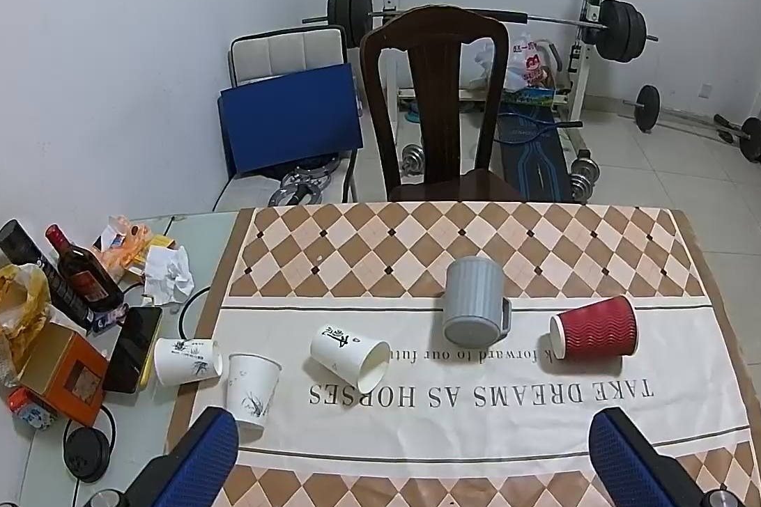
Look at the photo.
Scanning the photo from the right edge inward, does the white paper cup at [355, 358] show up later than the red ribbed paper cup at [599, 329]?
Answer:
yes
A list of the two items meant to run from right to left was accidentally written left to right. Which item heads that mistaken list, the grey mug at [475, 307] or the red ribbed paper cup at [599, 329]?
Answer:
the grey mug
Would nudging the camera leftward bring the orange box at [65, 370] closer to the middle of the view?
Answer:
yes
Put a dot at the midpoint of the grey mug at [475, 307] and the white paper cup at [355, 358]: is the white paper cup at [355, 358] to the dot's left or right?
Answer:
left
